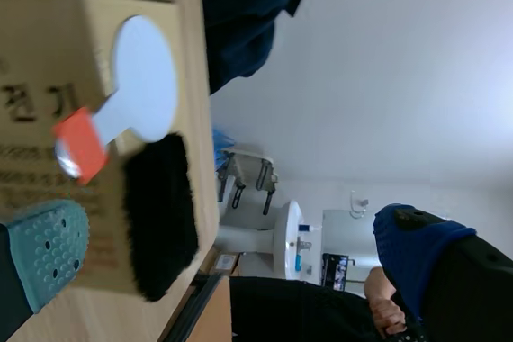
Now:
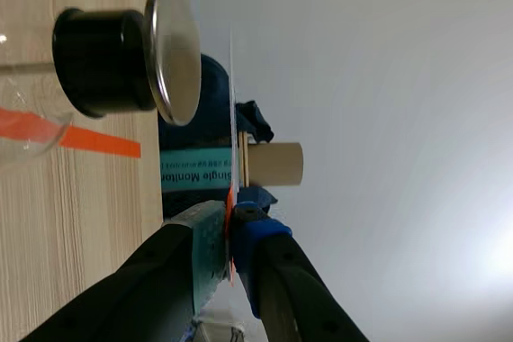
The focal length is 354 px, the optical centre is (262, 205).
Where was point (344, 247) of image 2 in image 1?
[376, 73]
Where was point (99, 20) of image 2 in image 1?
moved
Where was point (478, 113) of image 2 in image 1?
out of view
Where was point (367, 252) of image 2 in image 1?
[399, 79]
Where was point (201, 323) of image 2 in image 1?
[233, 155]
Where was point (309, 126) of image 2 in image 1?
out of view
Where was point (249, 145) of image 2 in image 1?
out of view
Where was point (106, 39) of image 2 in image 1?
out of view
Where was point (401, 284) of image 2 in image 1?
[430, 118]
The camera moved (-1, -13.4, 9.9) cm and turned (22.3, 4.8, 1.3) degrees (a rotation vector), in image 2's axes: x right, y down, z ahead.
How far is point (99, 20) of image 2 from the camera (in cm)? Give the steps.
In image 1: it moved, so can't triangulate
Depth by eye ≈ 11.7 cm
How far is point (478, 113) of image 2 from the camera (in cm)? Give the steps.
In image 1: out of view, so can't triangulate
Depth by eye ≈ 95.3 cm
